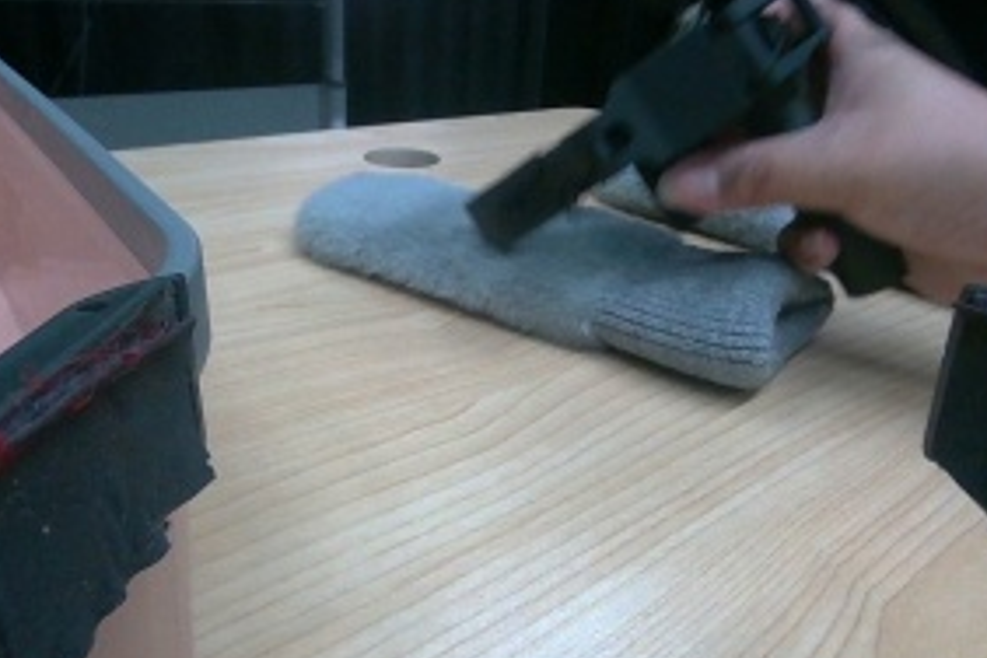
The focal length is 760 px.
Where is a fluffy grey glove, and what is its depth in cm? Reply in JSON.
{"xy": [600, 285], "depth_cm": 27.5}
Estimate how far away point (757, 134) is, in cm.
25.8
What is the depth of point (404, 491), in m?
0.201
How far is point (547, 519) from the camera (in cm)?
19.5
